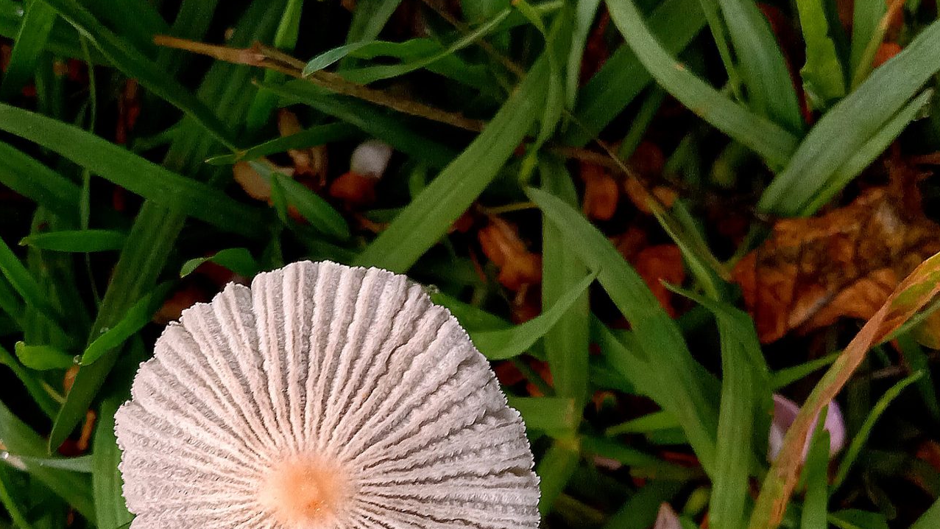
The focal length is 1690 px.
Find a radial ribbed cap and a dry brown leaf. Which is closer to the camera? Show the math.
Radial ribbed cap: at (327, 485), depth ≈ 9.8 cm
Dry brown leaf: at (839, 261), depth ≈ 13.2 cm
Comparison: 9.8 < 13.2
Answer: radial ribbed cap
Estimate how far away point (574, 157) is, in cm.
13.7
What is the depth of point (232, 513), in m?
0.102
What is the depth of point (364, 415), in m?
0.100
